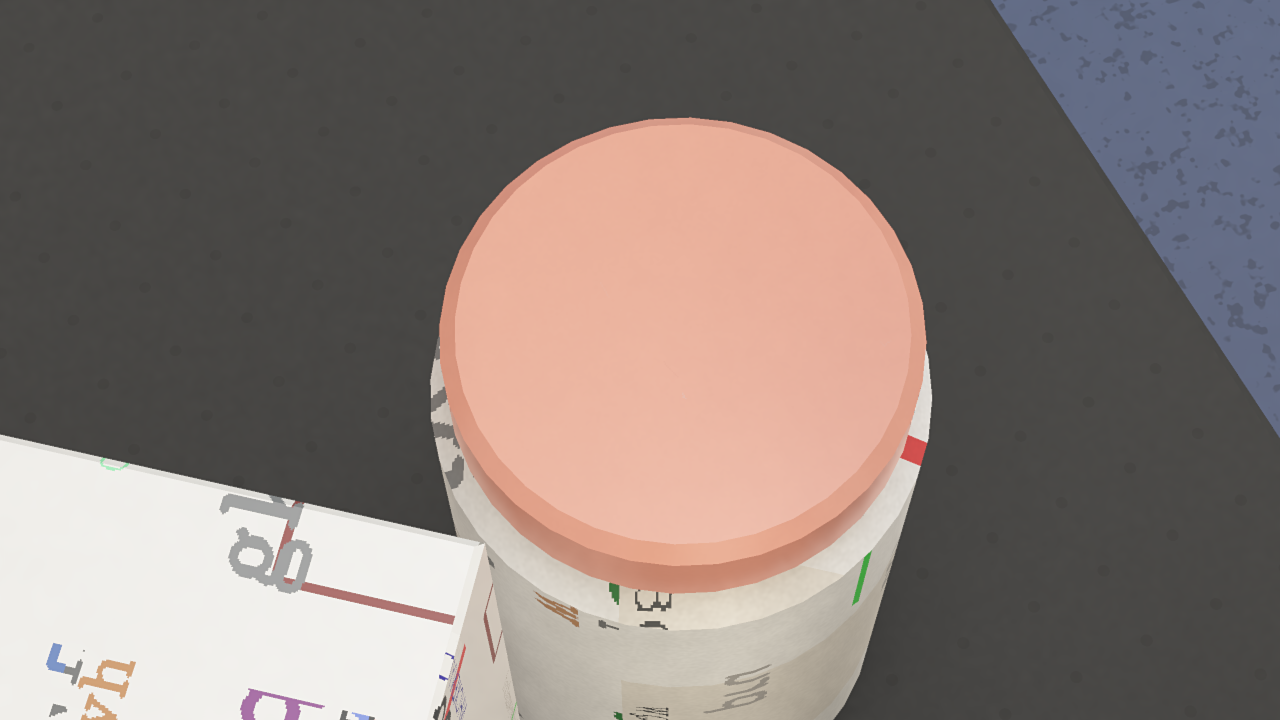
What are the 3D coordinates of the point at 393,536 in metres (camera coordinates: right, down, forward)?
(-0.024, 0.017, 0.238)

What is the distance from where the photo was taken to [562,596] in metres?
0.306

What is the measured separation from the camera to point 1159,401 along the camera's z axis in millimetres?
423

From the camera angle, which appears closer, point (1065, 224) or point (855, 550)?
point (855, 550)

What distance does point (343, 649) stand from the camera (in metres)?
0.233

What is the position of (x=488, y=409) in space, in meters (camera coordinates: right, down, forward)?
(-0.018, 0.006, 0.294)

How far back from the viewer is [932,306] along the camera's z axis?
0.430 meters

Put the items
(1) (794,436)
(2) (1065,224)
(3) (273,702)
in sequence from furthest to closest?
(2) (1065,224) > (1) (794,436) > (3) (273,702)

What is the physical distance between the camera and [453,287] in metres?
0.302

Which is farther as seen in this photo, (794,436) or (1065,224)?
(1065,224)

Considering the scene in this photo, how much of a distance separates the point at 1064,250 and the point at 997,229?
1.2cm

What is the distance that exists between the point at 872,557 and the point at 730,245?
4.5 cm

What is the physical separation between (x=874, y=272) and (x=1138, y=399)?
136mm

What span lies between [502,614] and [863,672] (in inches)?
3.52

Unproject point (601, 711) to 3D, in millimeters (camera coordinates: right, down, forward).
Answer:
(-5, 50, 349)

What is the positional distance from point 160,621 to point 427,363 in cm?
19.3

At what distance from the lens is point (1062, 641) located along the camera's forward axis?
0.407m

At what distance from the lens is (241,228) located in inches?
17.17

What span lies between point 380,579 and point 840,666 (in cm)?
13.6

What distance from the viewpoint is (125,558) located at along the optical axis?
23.7 cm

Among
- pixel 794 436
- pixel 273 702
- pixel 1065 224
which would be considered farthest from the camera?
pixel 1065 224

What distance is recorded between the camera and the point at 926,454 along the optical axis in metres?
0.419
